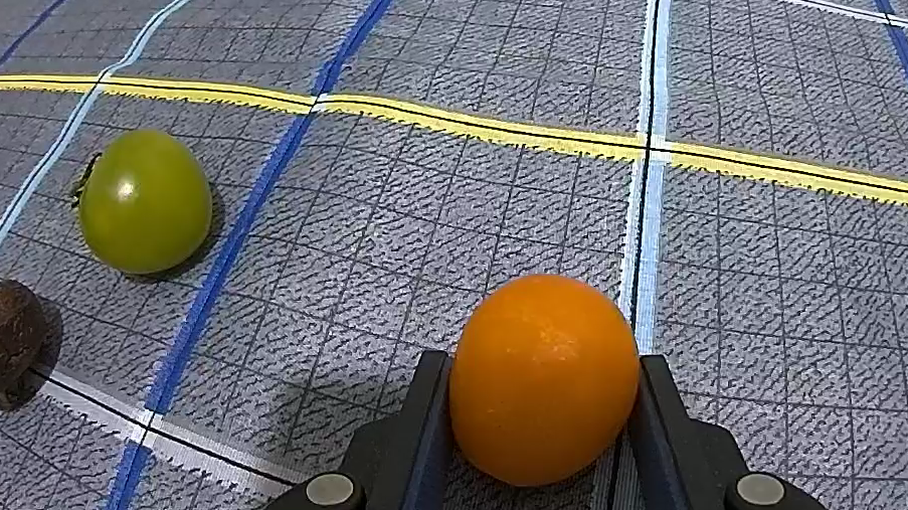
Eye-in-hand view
Prompt: Keeping the smooth orange fruit at pixel (545, 359) where it is, which way must the green fruit at pixel (143, 196) be moved to reach it, right or left?
[a] right [b] left
Response: a

Prompt: To get the smooth orange fruit at pixel (545, 359) onto the green fruit at pixel (143, 196), is the required image direction down or up?
[a] up [b] down
Response: a

Prompt: Hey, can you tell me if the smooth orange fruit at pixel (545, 359) is narrower than 10 millimetres?
[a] Yes [b] No
Response: b

